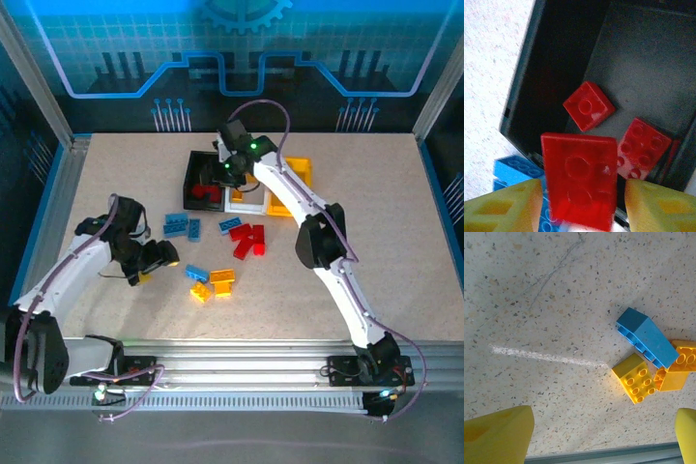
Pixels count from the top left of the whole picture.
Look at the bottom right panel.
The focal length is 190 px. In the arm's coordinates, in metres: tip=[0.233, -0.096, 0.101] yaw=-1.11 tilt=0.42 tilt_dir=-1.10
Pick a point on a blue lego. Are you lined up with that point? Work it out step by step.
Blue lego: at (646, 336)
Spot straight below the gripper: (562, 343)
Gap right in the image ≈ 0.066 m
Gap up in the image ≈ 0.009 m
Image right, in the arm's axes = (cos(yaw), sin(yaw)) = (cos(-1.11), sin(-1.11)) = (0.445, -0.896)
Image up, in the arm's axes = (-sin(yaw), cos(yaw)) = (0.896, 0.445)
Move = gap right × image right + gap up × image up = 0.066 × (0.445, -0.896) + 0.009 × (0.896, 0.445) = (0.037, -0.055) m
New position = tip + move = (0.233, -0.096) + (0.037, -0.055) = (0.270, -0.151) m
Length of the move = √(0.037² + (-0.055)²) = 0.066 m
Lined up (within 0.02 m)? 0.066 ≥ 0.02, so no
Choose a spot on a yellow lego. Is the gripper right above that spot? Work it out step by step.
Yellow lego: at (635, 378)
Spot straight below the gripper: (562, 343)
Gap right in the image ≈ 0.067 m
Gap up in the image ≈ -0.043 m
Image right, in the arm's axes = (cos(yaw), sin(yaw)) = (cos(-1.11), sin(-1.11)) = (0.445, -0.896)
Image up, in the arm's axes = (-sin(yaw), cos(yaw)) = (0.896, 0.445)
Move = gap right × image right + gap up × image up = 0.067 × (0.445, -0.896) + (-0.043) × (0.896, 0.445) = (-0.009, -0.079) m
New position = tip + move = (0.233, -0.096) + (-0.009, -0.079) = (0.224, -0.175) m
Length of the move = √((-0.009)² + (-0.079)²) = 0.080 m
Lined up (within 0.02 m)? 0.080 ≥ 0.02, so no
